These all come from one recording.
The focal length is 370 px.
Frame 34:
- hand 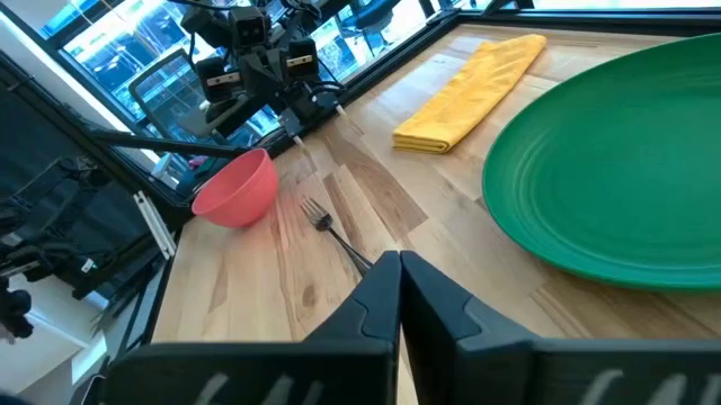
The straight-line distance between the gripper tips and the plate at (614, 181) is 10.8 inches.
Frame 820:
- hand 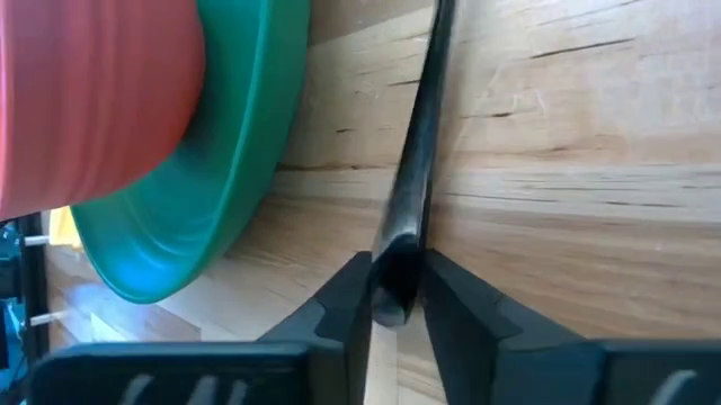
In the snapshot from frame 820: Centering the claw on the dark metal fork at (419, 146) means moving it 0.2 inches right and 1.4 inches up.
